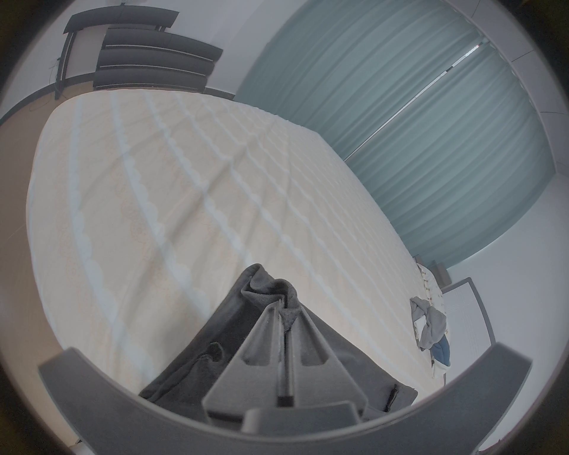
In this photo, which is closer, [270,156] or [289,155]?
[270,156]

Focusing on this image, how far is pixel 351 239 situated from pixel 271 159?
305mm

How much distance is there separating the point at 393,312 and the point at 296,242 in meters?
0.397

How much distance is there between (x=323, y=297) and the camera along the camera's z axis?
0.231m

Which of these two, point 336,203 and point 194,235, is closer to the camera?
point 194,235

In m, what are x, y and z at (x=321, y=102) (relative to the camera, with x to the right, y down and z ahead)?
(0.405, -1.331, 1.322)

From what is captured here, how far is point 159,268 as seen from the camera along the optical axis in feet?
0.387

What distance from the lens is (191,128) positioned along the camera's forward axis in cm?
24.4

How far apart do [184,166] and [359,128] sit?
5.375 ft

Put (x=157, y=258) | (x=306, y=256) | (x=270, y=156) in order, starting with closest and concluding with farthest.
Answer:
1. (x=157, y=258)
2. (x=306, y=256)
3. (x=270, y=156)

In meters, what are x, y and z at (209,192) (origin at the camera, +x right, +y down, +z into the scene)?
(-0.103, -0.049, 0.198)

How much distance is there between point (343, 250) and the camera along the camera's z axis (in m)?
0.347

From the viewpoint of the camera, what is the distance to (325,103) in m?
1.310

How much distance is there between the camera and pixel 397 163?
1182mm

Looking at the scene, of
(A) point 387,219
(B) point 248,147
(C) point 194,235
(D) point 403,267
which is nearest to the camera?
(C) point 194,235

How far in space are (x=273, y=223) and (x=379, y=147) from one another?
1547mm

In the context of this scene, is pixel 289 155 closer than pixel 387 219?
Yes

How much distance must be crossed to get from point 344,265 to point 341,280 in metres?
0.043

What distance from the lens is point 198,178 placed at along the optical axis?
19.7cm

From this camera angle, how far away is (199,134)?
0.248 m

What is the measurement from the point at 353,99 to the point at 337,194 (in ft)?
4.582

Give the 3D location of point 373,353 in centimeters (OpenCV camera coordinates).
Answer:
(18.2, 25.4, 22.7)

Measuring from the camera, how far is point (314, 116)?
4.695 ft
